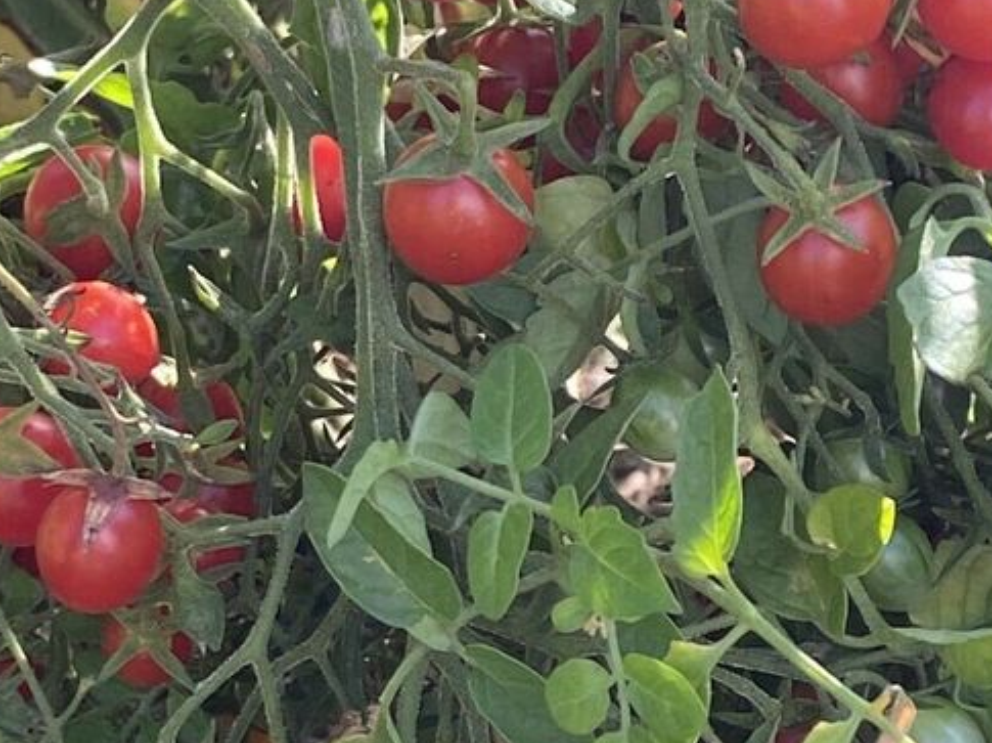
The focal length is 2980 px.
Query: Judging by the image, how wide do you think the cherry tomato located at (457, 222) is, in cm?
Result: Approximately 2.6 cm.
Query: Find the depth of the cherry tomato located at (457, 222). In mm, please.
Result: It's roughly 511 mm from the lens.
